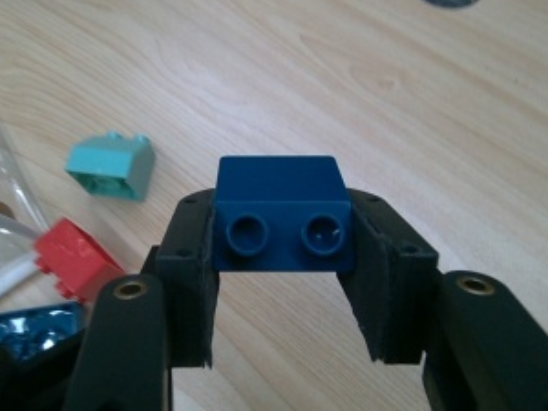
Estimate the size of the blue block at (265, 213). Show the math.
Real size ~ 3.1 cm
Opposite edges: (214, 213), (349, 213)
Size in the image = 349 - 214 = 135 px
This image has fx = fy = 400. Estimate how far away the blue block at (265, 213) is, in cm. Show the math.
Depth = focal length * real size / size in the image = 400 * 3.1 / 135 = 9.2 cm
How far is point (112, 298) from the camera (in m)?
0.066
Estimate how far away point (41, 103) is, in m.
0.242
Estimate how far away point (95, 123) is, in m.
0.235
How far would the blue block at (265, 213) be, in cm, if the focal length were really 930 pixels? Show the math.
Depth = focal length * real size / size in the image = 930 * 3.1 / 135 = 21.4 cm
